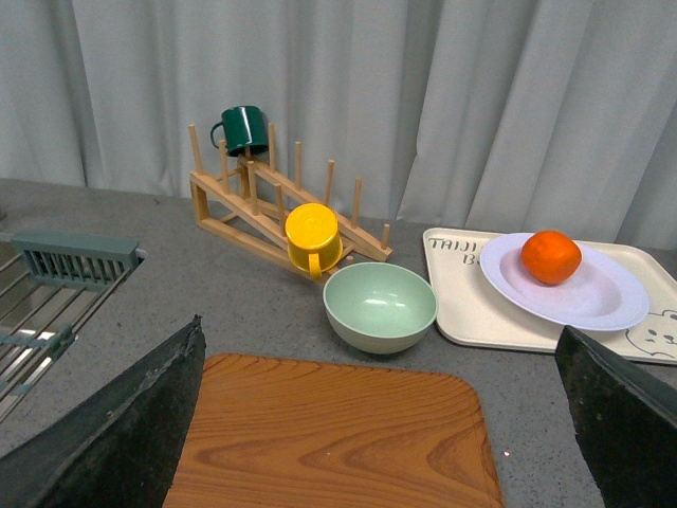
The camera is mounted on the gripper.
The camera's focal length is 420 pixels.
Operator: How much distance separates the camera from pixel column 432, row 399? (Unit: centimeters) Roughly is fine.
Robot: about 44 cm
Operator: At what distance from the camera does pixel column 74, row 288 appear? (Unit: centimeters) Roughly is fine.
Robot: about 66 cm
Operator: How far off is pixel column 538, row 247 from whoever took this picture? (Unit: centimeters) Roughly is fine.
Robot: about 61 cm
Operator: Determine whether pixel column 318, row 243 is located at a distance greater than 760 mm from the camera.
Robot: no
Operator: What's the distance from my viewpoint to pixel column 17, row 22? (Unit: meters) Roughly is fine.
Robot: about 0.67 m
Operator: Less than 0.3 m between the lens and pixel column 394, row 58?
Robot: no
